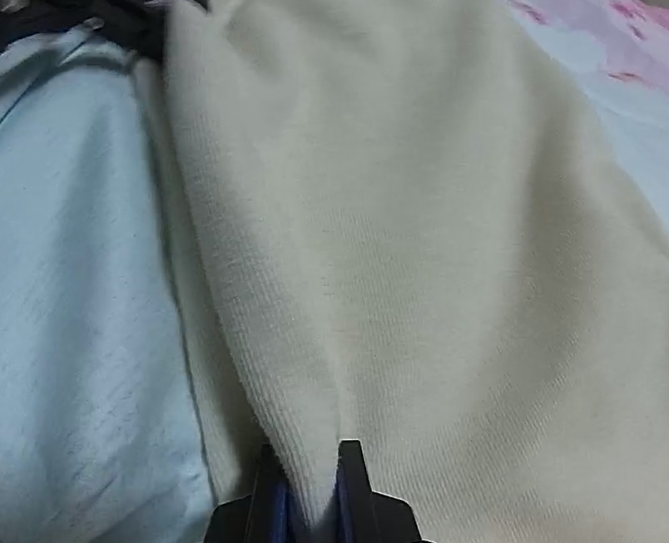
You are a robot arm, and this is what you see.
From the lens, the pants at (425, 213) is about 161 mm away.
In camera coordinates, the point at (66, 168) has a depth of 139 mm.
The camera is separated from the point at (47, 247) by 126 mm.
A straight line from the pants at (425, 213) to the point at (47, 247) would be 113 mm long.
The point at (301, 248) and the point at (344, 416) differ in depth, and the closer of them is the point at (344, 416).
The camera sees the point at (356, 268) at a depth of 144 mm.
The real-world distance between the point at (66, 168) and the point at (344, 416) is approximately 109 mm.
